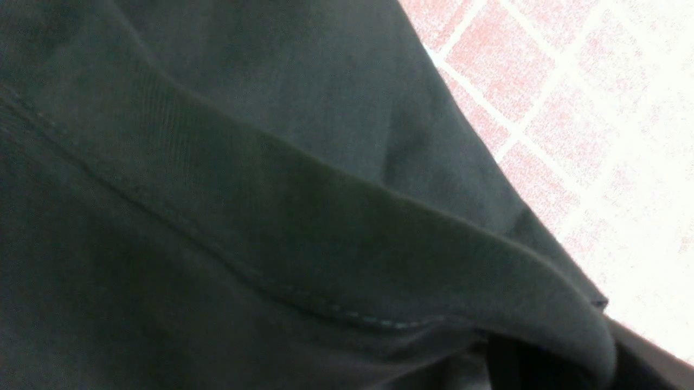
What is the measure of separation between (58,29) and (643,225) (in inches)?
9.96

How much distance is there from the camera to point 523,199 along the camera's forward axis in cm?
21.5

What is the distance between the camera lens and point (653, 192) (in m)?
0.234

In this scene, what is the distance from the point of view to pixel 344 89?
0.615ft

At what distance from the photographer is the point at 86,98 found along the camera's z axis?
0.161 meters

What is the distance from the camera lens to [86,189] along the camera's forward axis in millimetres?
160

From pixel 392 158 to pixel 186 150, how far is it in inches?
3.03

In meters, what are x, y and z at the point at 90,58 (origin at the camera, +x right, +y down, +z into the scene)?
(-0.088, -0.048, 0.164)

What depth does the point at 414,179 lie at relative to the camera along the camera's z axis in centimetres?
19.5

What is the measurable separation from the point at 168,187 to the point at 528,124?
149 mm

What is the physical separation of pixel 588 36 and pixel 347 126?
122 mm

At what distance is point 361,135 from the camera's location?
19.0 centimetres

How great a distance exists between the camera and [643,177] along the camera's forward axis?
232 millimetres

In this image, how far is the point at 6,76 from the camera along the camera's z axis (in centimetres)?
15.8

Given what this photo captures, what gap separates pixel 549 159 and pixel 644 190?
0.054m

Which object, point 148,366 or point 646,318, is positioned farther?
point 646,318

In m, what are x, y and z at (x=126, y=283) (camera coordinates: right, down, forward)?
(-0.076, 0.026, 0.163)

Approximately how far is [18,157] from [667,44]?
10.79 inches

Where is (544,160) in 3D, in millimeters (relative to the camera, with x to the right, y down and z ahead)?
(82, -19, 217)

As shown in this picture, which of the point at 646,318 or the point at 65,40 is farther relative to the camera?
the point at 646,318
